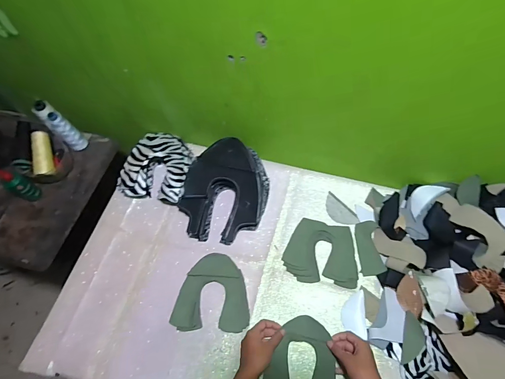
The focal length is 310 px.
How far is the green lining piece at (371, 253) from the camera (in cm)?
70.2
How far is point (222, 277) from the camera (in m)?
0.658
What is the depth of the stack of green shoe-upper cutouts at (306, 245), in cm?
70.1
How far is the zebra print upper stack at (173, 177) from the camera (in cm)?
75.5
